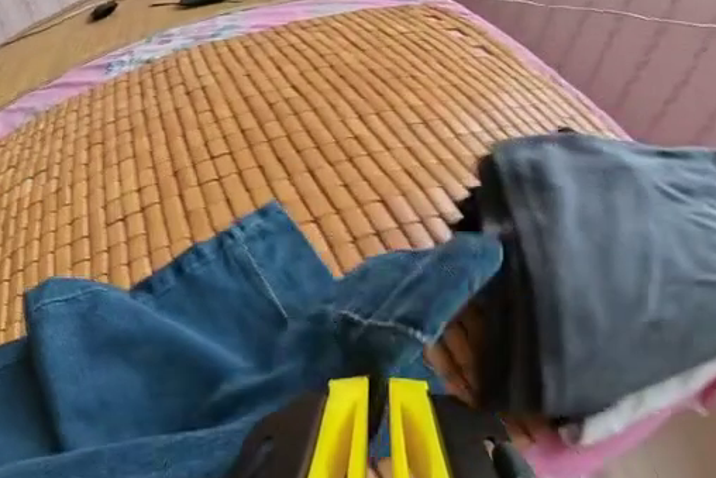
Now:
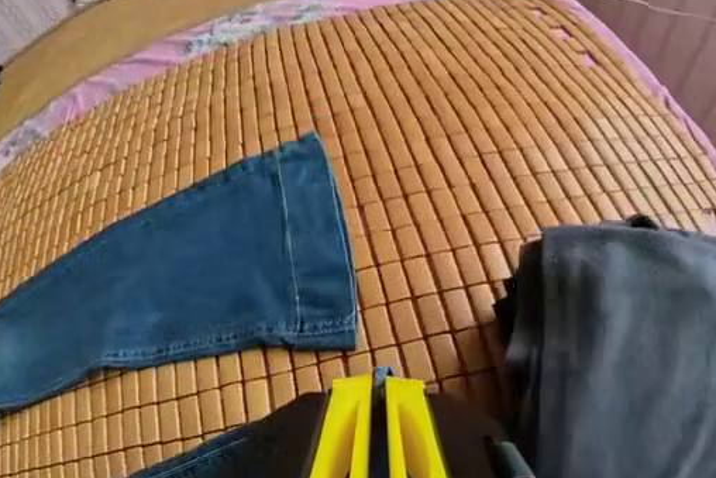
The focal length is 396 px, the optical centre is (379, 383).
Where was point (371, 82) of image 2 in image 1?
[298, 78]
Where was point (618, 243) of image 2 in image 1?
[551, 144]
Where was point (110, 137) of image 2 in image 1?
[38, 149]
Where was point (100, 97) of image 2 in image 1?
[21, 120]
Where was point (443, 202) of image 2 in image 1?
[384, 161]
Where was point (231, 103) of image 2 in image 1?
[165, 106]
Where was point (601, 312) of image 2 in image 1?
[553, 186]
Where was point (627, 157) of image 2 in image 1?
[530, 120]
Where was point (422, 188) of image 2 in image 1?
[363, 152]
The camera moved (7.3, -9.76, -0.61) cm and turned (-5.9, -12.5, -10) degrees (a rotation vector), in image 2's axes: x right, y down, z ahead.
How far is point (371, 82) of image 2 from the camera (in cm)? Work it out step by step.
In image 1: (298, 78)
Lens distortion: too large to triangulate
Depth ≈ 43.8 cm
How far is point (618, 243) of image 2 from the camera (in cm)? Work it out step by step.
In image 1: (551, 144)
Lens distortion: too large to triangulate
Depth ≈ 21.7 cm
